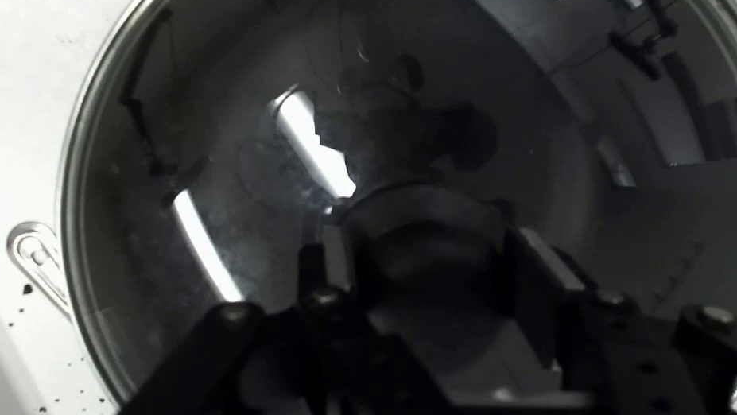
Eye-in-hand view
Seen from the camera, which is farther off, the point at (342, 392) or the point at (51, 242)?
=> point at (51, 242)
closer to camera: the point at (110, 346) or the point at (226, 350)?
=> point at (226, 350)
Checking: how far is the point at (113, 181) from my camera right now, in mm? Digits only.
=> 210
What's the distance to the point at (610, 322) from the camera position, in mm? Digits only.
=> 122
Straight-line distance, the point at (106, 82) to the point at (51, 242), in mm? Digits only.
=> 163
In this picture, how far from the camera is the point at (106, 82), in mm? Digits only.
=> 197
